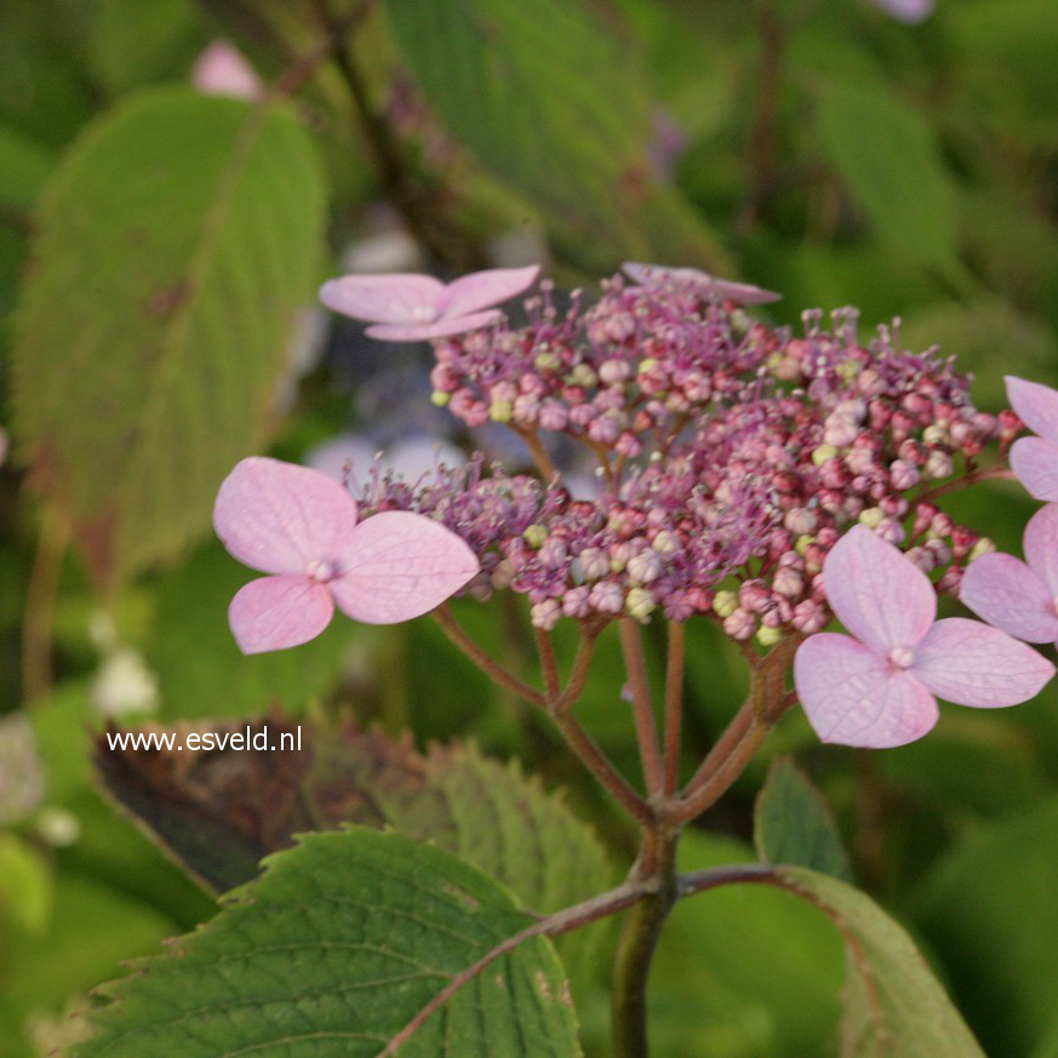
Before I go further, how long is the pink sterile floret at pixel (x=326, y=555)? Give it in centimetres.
About 2.5 centimetres.
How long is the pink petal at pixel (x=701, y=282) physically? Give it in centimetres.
About 1.8 centimetres.
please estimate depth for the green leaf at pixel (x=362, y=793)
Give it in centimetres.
About 25.8 centimetres.
